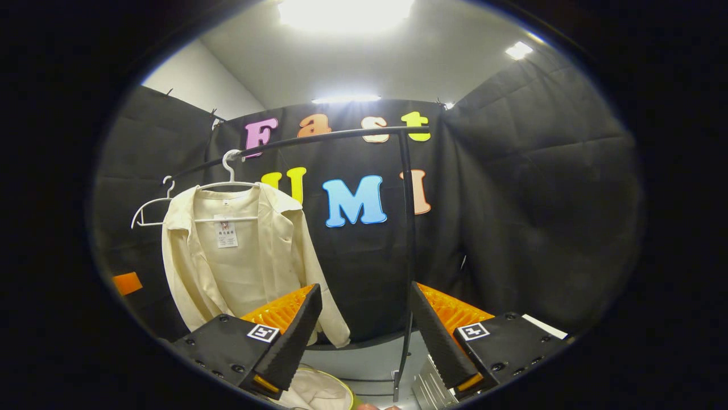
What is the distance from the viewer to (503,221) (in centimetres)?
71.3

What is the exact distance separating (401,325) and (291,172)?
1552mm

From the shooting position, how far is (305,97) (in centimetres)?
256.0

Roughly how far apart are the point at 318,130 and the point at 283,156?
32.4cm

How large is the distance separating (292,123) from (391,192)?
37.40 inches

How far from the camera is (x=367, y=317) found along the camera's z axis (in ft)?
3.520

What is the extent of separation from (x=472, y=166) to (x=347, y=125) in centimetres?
90.2

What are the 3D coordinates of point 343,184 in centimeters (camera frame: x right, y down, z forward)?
(-13.0, -17.8, 110.7)

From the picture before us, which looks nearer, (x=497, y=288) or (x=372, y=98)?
(x=497, y=288)

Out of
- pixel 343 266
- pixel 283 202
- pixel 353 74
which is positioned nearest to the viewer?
pixel 283 202

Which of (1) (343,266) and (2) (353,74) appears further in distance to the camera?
(2) (353,74)

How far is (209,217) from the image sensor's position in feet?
1.115

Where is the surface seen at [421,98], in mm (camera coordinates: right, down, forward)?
(1036, -2322, 2625)

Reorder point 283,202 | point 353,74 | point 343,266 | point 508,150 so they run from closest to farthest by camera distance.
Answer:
point 283,202 < point 508,150 < point 343,266 < point 353,74

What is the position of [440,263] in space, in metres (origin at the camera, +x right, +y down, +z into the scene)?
(0.523, 0.426, 1.125)

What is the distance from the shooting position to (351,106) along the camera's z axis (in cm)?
118.4

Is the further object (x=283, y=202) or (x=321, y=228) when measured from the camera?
(x=321, y=228)

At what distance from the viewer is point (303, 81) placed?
205.5cm

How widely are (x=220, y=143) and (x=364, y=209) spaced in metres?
1.345

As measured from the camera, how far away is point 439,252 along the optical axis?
1.123 metres

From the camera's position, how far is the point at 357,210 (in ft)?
3.595

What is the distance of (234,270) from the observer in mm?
373

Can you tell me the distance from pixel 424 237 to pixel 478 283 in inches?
19.72
